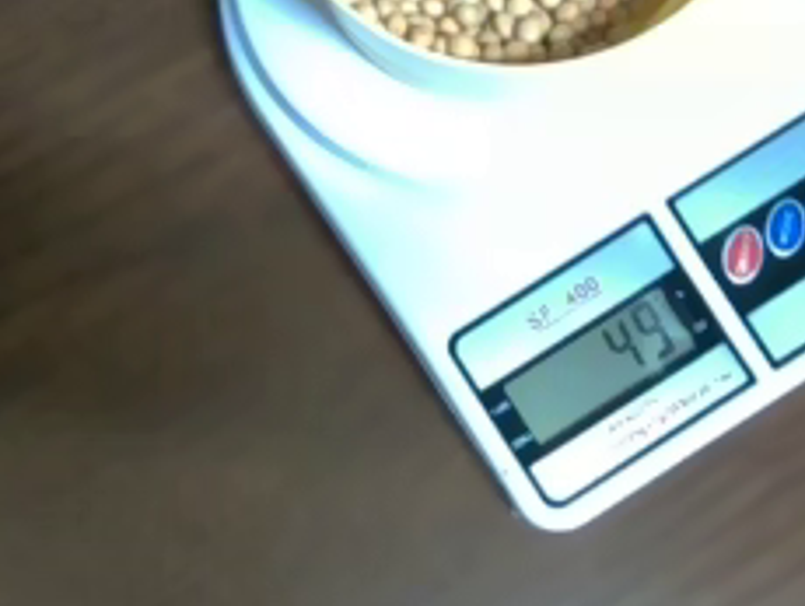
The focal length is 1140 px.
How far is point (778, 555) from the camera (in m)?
0.317
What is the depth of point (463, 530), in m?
0.322
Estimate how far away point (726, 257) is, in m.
0.313
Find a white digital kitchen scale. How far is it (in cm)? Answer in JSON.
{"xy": [635, 239], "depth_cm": 31.2}
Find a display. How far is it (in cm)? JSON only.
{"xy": [635, 345], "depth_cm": 31.1}
